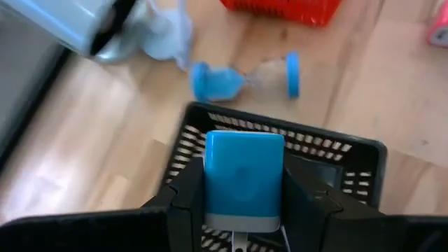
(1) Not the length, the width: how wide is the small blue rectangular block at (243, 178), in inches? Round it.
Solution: Looks like 1 inch.
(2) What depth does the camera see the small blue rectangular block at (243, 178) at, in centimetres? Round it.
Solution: The depth is 8 centimetres.
